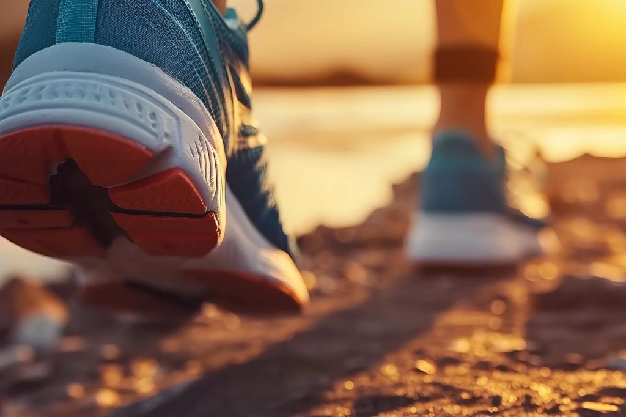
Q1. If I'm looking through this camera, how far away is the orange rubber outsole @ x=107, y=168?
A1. 28.2 centimeters

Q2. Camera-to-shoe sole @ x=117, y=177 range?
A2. 28.5 centimeters

